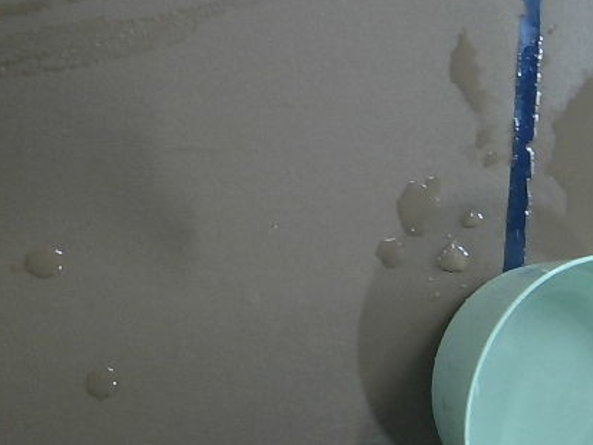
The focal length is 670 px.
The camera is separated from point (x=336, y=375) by 26.6 cm.
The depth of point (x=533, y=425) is 28.4 cm.
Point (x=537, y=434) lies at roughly 28.4 cm from the camera.
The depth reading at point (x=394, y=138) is 26.5 cm.
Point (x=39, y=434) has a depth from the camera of 23.3 cm.
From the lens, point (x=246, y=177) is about 24.8 cm away.
